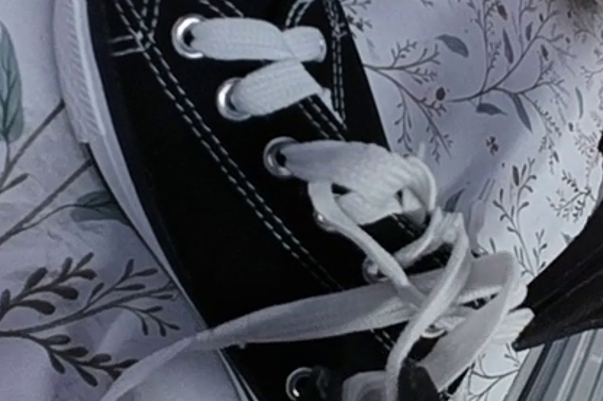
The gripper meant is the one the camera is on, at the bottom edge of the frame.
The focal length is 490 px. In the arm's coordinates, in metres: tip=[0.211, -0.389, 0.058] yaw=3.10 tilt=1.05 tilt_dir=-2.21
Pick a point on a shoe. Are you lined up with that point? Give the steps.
Shoe: at (219, 99)
Where the gripper would land if lowered straight down: (314, 377)
Offset right in the image ≈ -0.032 m
Offset up in the image ≈ 0.060 m
Image right, in the arm's axes = (cos(yaw), sin(yaw)) = (cos(3.10), sin(3.10)) = (-0.999, 0.042)
Image up, in the arm's axes = (-sin(yaw), cos(yaw)) = (-0.042, -0.999)
Move = offset right × image right + offset up × image up = -0.032 × (-0.999, 0.042) + 0.060 × (-0.042, -0.999) = (0.029, -0.061) m
New position = tip + move = (0.211, -0.389) + (0.029, -0.061) = (0.240, -0.450) m
Distance to move = √(0.029² + (-0.061)²) = 0.068 m
Lined up (within 0.02 m)? 0.068 ≥ 0.02, so no
